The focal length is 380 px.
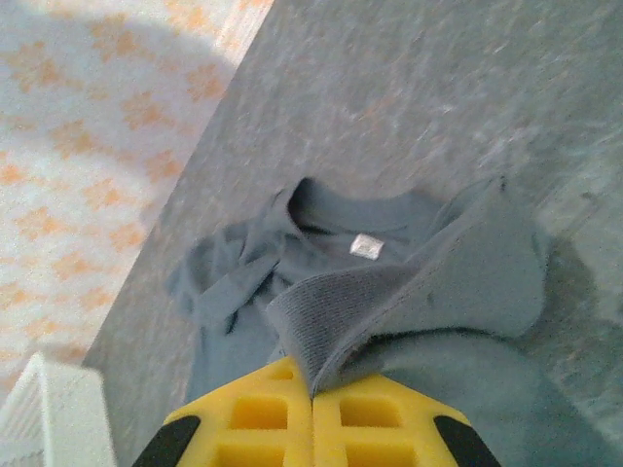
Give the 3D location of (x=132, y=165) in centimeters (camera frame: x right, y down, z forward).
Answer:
(-27.1, -9.6, 56.2)

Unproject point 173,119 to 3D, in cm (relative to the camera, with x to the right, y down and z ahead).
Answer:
(-20.6, -16.2, 55.1)

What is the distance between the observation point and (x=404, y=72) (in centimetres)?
36.3

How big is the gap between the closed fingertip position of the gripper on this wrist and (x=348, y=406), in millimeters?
24

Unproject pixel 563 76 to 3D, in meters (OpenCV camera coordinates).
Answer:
(0.179, -0.112, 0.273)

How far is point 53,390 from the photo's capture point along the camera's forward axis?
589mm

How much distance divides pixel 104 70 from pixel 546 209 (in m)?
0.50

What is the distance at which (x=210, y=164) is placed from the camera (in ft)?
1.83

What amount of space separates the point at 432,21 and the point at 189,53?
32.2 cm

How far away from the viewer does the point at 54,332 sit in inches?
26.51

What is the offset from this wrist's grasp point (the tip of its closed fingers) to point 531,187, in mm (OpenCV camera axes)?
(157, -67, 182)

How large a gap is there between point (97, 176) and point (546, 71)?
555mm

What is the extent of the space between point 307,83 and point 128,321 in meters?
0.50

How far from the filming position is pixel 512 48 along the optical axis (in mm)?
299

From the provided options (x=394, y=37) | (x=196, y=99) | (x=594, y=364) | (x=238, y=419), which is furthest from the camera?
(x=196, y=99)

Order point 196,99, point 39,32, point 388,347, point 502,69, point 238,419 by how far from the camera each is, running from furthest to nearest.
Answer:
point 196,99, point 39,32, point 502,69, point 388,347, point 238,419

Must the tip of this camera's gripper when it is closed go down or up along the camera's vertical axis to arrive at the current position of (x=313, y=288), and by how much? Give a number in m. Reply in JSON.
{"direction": "up", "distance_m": 0.022}

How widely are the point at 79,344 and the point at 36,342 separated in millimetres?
72

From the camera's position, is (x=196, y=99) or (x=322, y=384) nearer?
(x=322, y=384)

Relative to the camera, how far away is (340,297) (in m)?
0.09

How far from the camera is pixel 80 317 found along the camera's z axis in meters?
0.69

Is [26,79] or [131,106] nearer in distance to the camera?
[26,79]

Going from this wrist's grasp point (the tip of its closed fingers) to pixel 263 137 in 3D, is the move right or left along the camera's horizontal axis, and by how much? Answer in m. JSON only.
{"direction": "left", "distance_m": 0.067}

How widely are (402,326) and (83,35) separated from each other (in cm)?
51.3

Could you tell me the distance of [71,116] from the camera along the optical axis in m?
0.48

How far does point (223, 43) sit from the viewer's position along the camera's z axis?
52.2 cm
